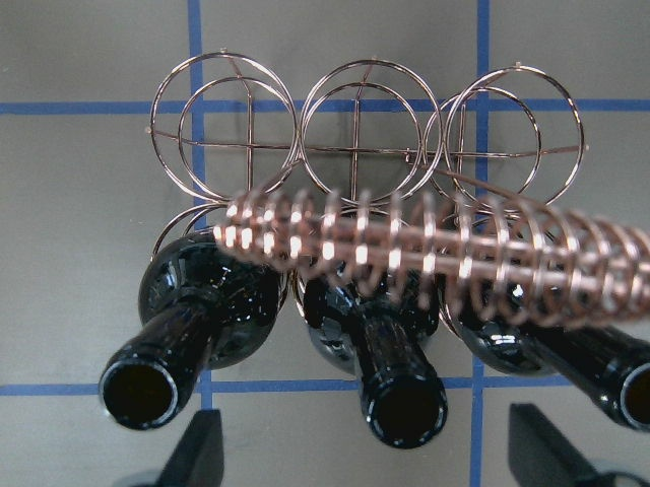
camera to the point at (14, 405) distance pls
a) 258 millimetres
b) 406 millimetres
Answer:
b) 406 millimetres
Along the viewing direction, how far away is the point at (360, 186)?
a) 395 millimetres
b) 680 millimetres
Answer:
a) 395 millimetres
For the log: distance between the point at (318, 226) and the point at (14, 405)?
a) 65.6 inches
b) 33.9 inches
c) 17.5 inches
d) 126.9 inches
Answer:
c) 17.5 inches
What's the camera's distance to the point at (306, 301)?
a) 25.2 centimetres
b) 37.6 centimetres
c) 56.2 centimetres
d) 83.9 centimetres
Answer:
a) 25.2 centimetres
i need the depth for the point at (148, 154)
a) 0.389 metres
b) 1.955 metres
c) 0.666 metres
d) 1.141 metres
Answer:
a) 0.389 metres
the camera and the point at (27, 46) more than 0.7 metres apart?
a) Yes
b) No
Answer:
b) No
